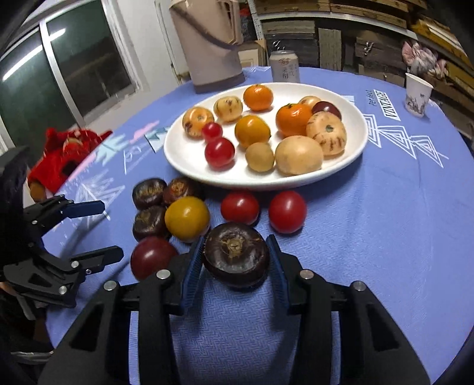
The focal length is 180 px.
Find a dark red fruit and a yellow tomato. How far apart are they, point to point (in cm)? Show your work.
Dark red fruit: pixel (153, 256), depth ≈ 11.1 cm
Yellow tomato: pixel (187, 218), depth ≈ 13.1 cm
Gap across the image ≈ 3.3 cm
Depth gap = 13.1 − 11.1 = 2.0 cm
Straight-line distance = √(gap across the image² + depth gap²) = √(3.3² + 2.0²) = 3.9 cm
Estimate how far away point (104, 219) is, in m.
0.198
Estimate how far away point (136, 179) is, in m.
0.238
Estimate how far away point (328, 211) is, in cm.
14.1
